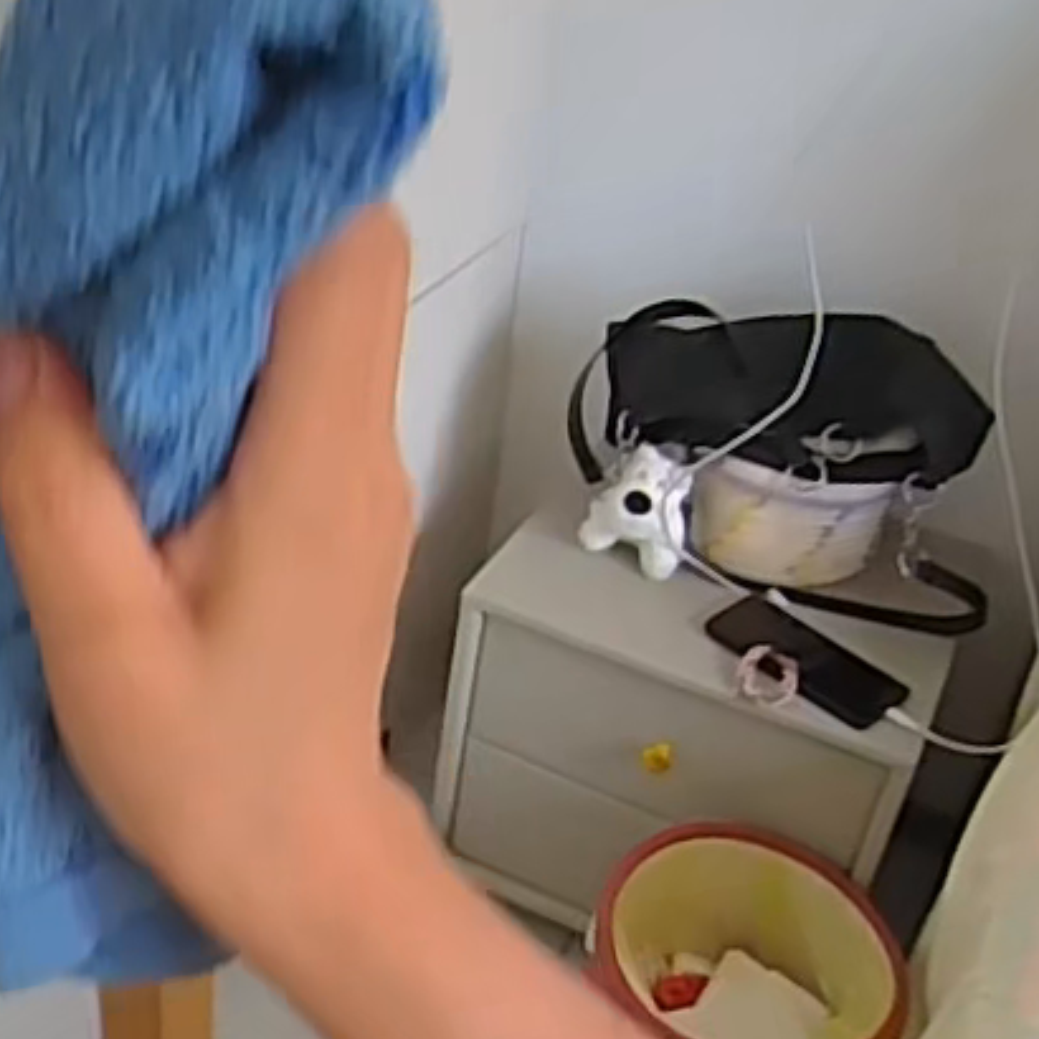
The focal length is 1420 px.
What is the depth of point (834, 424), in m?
1.19
